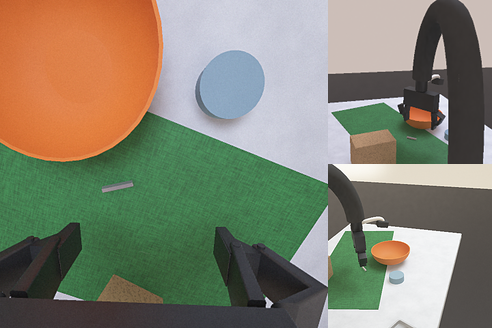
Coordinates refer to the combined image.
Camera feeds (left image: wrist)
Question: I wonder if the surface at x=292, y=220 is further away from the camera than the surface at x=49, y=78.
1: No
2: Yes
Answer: 2

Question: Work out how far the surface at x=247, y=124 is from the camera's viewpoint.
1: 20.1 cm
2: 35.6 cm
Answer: 1

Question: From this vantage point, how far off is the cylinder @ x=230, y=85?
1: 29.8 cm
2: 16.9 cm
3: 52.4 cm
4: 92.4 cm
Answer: 2

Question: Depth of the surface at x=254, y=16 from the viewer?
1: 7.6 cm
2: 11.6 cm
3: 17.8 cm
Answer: 3

